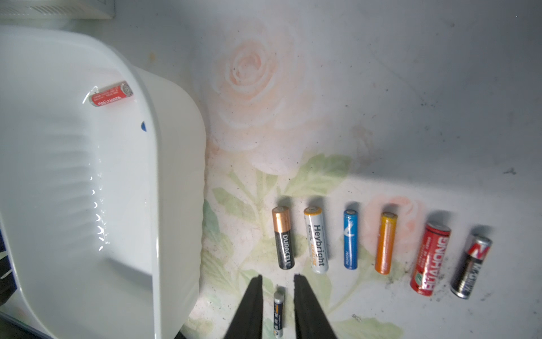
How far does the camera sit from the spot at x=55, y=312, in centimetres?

18.6

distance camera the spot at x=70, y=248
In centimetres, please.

20.2

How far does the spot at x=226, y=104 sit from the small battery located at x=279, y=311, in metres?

0.177

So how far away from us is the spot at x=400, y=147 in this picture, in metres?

0.129

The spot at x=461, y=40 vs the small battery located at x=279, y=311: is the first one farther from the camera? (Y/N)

N.

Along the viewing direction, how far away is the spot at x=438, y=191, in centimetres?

12.9

